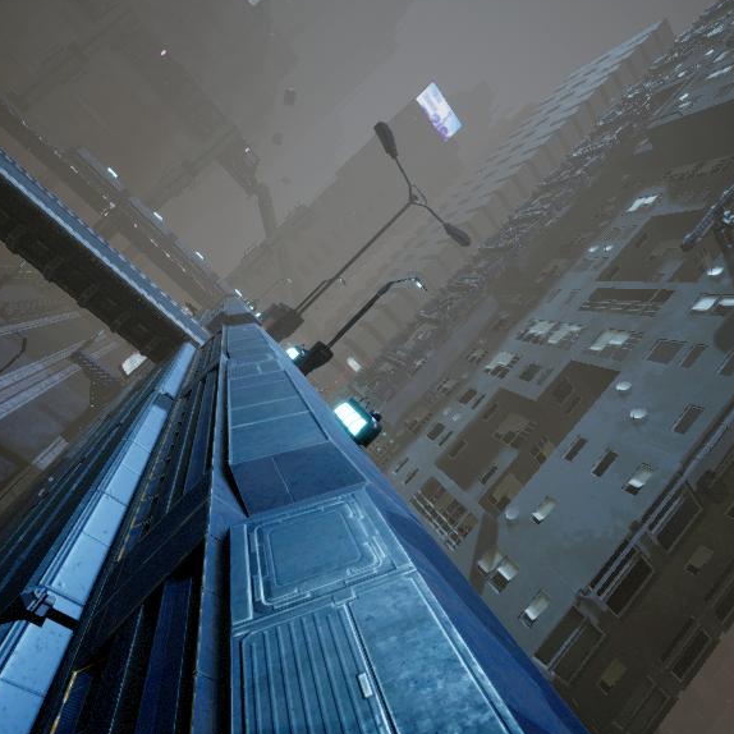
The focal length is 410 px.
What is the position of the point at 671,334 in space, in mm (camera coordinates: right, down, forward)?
(13979, -1528, 18346)

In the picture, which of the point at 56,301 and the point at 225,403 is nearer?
the point at 225,403

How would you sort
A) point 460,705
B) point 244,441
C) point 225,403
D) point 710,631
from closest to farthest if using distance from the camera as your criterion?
point 460,705
point 244,441
point 225,403
point 710,631

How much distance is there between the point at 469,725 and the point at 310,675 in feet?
2.07

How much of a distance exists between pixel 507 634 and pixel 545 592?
48.4 ft

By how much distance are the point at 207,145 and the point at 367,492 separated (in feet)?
207

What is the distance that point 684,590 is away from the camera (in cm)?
1698

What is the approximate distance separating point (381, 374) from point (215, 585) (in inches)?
1126

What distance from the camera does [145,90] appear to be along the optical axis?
59.3m

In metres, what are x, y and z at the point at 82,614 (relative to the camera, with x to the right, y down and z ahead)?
(-2.14, 1.85, 3.22)

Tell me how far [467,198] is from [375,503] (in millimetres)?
63340

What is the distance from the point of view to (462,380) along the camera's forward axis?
27.5 m

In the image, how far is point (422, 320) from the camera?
108ft

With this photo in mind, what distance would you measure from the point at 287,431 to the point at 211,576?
1.94 metres

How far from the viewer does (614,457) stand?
1650 centimetres

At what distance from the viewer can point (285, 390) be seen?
5.66 metres

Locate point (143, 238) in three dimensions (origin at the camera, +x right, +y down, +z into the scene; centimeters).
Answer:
(-2429, -1414, 4471)

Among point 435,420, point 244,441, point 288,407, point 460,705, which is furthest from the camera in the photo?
point 435,420

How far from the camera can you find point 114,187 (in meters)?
42.7

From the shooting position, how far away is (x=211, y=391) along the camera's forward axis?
6.70 metres

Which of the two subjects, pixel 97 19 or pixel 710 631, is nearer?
pixel 710 631

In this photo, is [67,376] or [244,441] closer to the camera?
[244,441]

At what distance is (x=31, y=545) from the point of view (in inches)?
185
